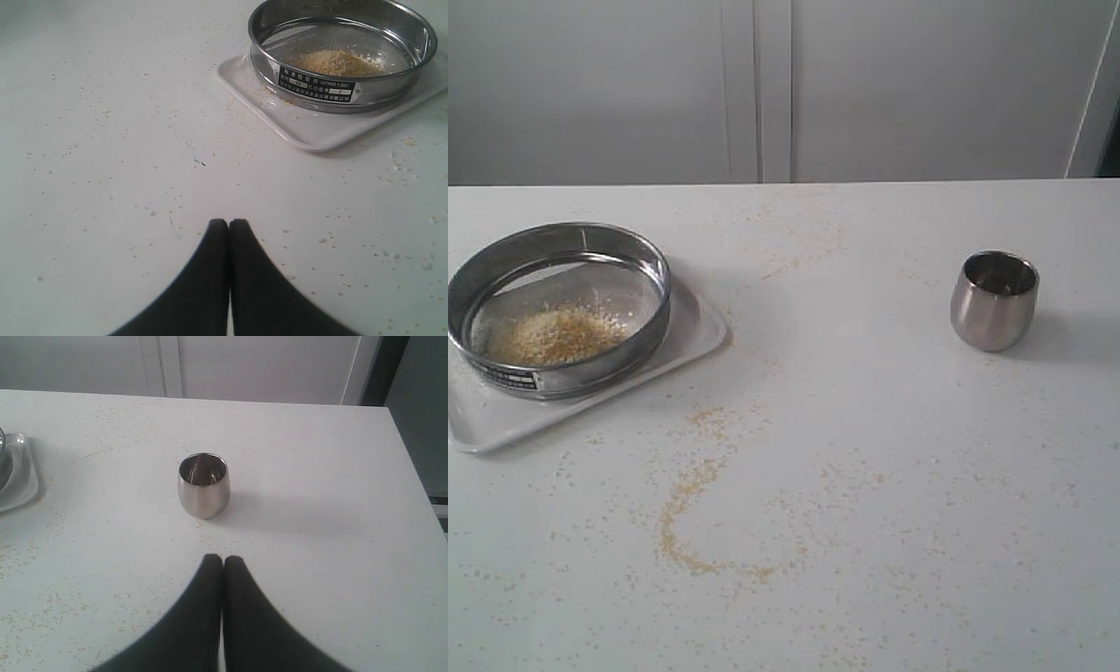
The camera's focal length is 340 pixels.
Q: How far must the end effector move forward until its tips are level with the small dark label at 316,87?
A: about 24.0 centimetres
Q: sideways offset the small dark label at 316,87 vs gripper
A: right 9.0 centimetres
Q: The small dark label at 316,87: does the gripper go up or down in its camera picture to point straight at it?
A: up
